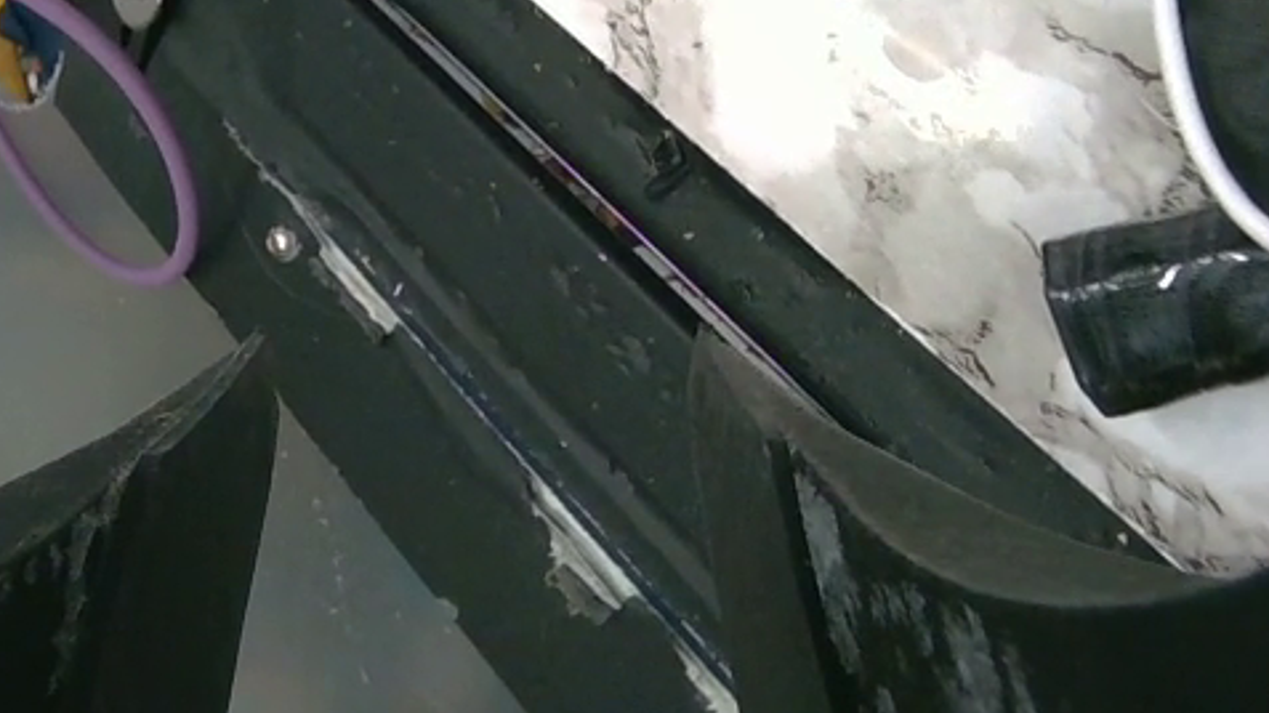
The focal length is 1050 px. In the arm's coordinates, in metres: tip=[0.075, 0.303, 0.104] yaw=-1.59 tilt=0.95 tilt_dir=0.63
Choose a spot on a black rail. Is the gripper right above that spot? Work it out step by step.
Black rail: pixel (544, 280)
Going straight down, the gripper lands at: (796, 260)
Gap right in the picture ≈ -0.065 m
Gap up in the picture ≈ -0.012 m
Picture right, in the arm's axes = (cos(yaw), sin(yaw)) = (cos(-1.59), sin(-1.59)) = (-0.019, -1.000)
Picture up, in the arm's axes = (-sin(yaw), cos(yaw)) = (1.000, -0.019)
Move = gap right × picture right + gap up × picture up = -0.065 × (-0.019, -1.000) + (-0.012) × (1.000, -0.019) = (-0.011, 0.065) m
New position = tip + move = (0.075, 0.303) + (-0.011, 0.065) = (0.064, 0.368) m
Distance to move = √((-0.011)² + 0.065²) = 0.066 m
Lined up (within 0.02 m)? 0.066 ≥ 0.02, so no
